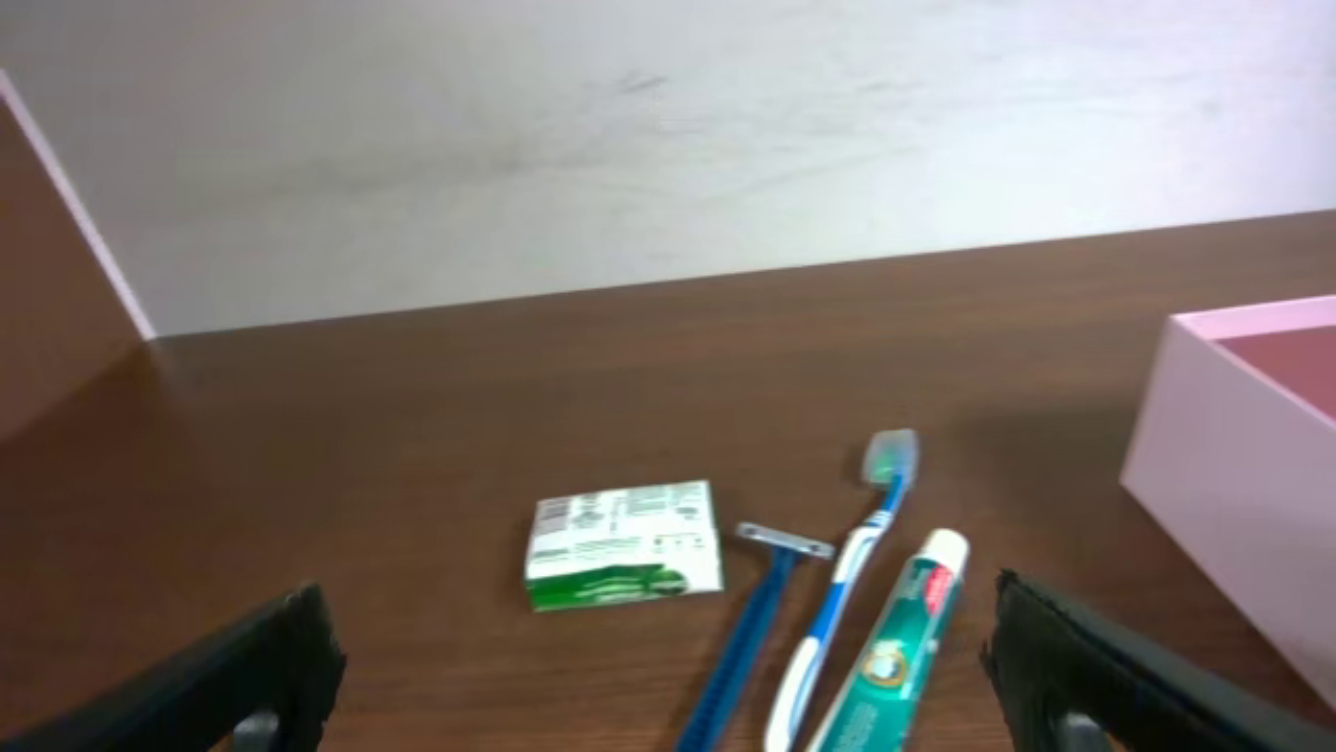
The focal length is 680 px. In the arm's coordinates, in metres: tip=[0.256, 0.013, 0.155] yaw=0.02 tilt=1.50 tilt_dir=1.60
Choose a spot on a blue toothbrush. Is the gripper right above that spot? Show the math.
Blue toothbrush: at (892, 448)
Spot straight below the gripper: below the picture
Offset right in the picture ≈ 0.100 m
Offset up in the picture ≈ 0.227 m
Picture right, in the arm's axes = (cos(yaw), sin(yaw)) = (cos(0.02), sin(0.02)) = (1.000, 0.020)
Picture up, in the arm's axes = (-sin(yaw), cos(yaw)) = (-0.020, 1.000)
Move = offset right × picture right + offset up × picture up = 0.100 × (1.000, 0.020) + 0.227 × (-0.020, 1.000) = (0.095, 0.229) m
Target = tip + move = (0.256, 0.013) + (0.095, 0.229) = (0.351, 0.242) m
Length of the move = √(0.095² + 0.229²) = 0.248 m
Lined up (within 0.02 m)? 0.248 ≥ 0.02, so no
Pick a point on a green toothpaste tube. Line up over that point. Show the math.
Green toothpaste tube: at (869, 717)
Spot straight below the gripper: below the picture
Offset right in the picture ≈ 0.052 m
Offset up in the picture ≈ 0.078 m
Picture right, in the arm's axes = (cos(yaw), sin(yaw)) = (cos(0.02), sin(0.02)) = (1.000, 0.020)
Picture up, in the arm's axes = (-sin(yaw), cos(yaw)) = (-0.020, 1.000)
Move = offset right × picture right + offset up × picture up = 0.052 × (1.000, 0.020) + 0.078 × (-0.020, 1.000) = (0.050, 0.079) m
Target = tip + move = (0.256, 0.013) + (0.050, 0.079) = (0.306, 0.092) m
Length of the move = √(0.050² + 0.079²) = 0.093 m
Lined up to begin with (within 0.02 m)? 0.093 ≥ 0.02, so no
